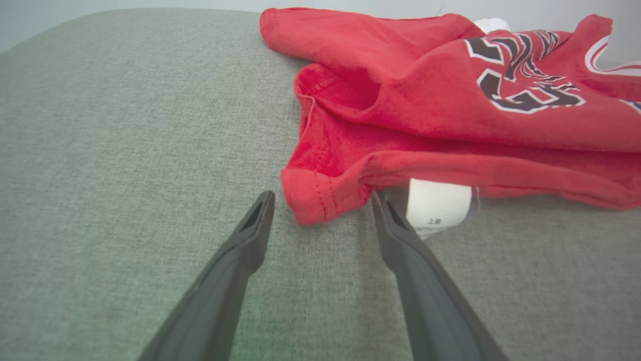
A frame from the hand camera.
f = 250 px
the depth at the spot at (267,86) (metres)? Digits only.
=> 0.176
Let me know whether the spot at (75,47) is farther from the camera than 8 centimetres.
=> yes
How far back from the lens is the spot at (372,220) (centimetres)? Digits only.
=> 12.0
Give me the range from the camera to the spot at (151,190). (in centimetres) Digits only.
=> 12.2
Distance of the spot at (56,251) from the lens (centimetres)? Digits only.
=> 10.2
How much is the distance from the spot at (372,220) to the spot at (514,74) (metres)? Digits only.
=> 0.181
